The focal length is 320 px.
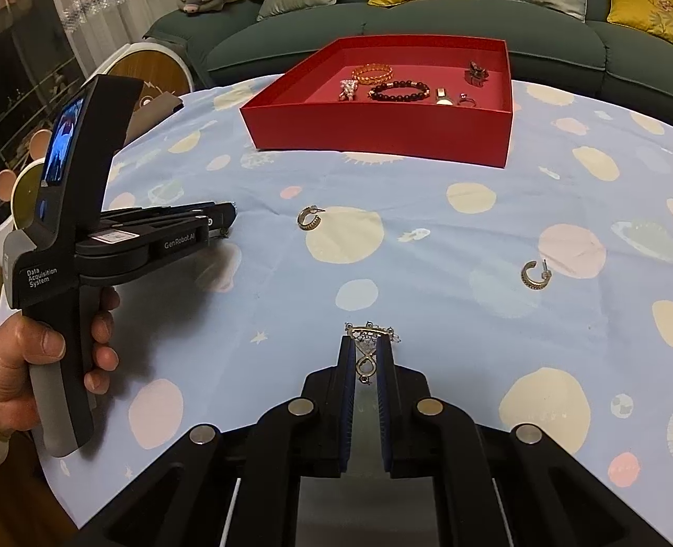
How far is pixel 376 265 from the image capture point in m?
0.187

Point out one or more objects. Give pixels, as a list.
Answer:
- matching flower earring (367, 335)

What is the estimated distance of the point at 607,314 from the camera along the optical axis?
0.129 metres

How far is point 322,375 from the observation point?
0.309 feet

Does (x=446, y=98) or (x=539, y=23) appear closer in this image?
(x=446, y=98)

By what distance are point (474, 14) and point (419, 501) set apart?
40.21 inches

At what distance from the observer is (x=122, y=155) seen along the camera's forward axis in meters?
0.438

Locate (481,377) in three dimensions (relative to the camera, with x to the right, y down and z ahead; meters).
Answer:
(0.067, 0.049, 0.134)

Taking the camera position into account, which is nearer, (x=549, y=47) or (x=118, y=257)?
(x=118, y=257)

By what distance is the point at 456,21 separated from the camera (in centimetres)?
62.6

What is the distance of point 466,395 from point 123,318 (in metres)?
0.244

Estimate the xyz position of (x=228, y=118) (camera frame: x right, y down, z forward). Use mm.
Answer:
(-149, -204, 379)

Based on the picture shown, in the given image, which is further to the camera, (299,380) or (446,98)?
(446,98)

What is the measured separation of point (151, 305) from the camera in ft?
0.701

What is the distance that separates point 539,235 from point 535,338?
0.071 m

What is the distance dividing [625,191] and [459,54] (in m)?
0.281

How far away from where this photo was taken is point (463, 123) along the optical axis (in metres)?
0.195

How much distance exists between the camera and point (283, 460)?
58mm
